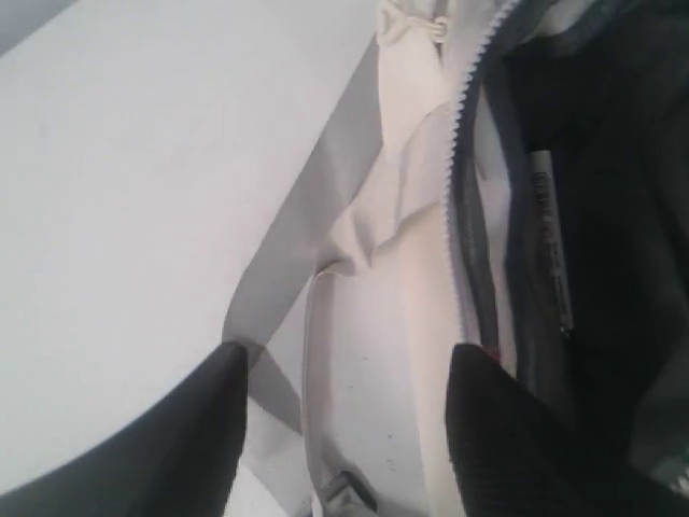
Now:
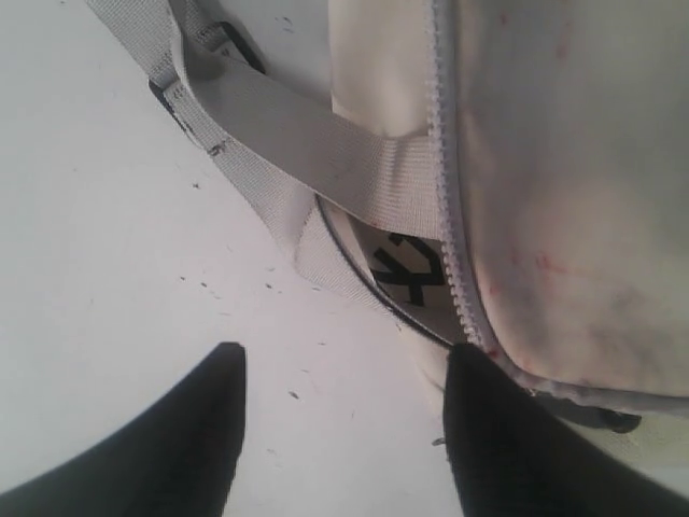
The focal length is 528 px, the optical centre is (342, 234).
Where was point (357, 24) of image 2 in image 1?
[441, 477]
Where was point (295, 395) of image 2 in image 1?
out of view
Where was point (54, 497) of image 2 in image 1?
on the gripper
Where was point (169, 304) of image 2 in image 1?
out of view
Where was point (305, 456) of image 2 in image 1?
out of view
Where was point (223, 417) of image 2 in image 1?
on the gripper
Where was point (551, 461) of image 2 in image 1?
on the gripper
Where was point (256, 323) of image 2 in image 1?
out of view
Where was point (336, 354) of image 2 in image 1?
out of view
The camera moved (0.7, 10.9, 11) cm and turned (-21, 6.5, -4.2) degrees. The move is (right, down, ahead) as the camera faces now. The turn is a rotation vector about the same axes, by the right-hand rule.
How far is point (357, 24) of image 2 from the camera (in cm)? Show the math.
Same point in image 1: (441, 477)
Lens distortion: small
Corrected for the turn = (441, 477) rotated by (21, -6.5, 4.2) degrees = (364, 270)
Disparity in y = 270 - 24 = 246 px
Pixels from centre = 270 - 234 = 36 px
Depth = (focal length × move down - pixels from centre × move ahead) / disparity = (528 × 10.9 - 36 × 11) / 246 = (5755.2 - 396) / 246 = 5359.2 / 246 = 21.8 cm
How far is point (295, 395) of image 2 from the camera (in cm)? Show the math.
Same point in image 1: out of view, so can't triangulate
Estimated depth ≈ 27.9 cm
